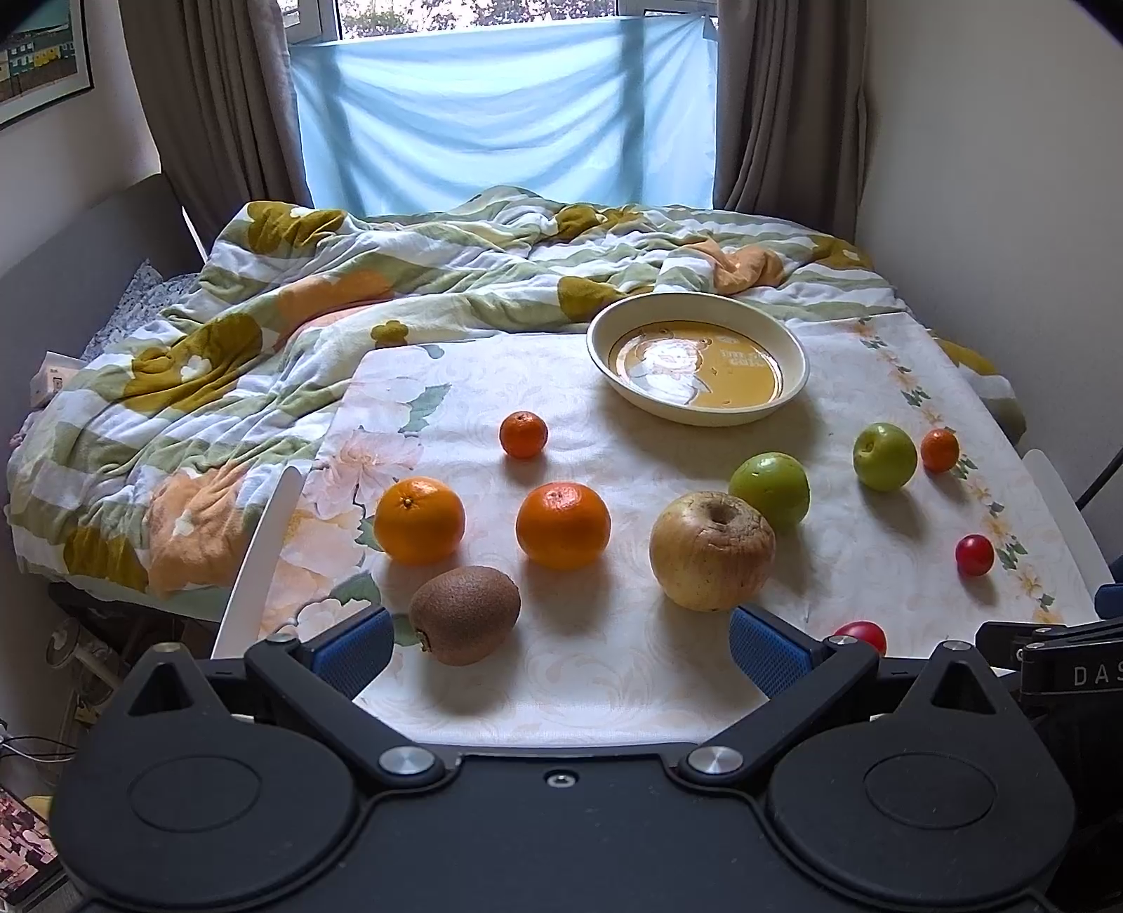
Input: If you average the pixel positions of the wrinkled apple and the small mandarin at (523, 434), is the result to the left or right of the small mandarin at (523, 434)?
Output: right
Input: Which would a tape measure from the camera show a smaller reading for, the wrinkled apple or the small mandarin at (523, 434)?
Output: the wrinkled apple
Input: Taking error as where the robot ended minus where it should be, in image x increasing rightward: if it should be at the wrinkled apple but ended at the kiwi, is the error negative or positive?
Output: negative
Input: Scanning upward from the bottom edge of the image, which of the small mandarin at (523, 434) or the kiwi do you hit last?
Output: the small mandarin
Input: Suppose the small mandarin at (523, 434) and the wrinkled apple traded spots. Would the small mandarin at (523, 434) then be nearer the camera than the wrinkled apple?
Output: yes
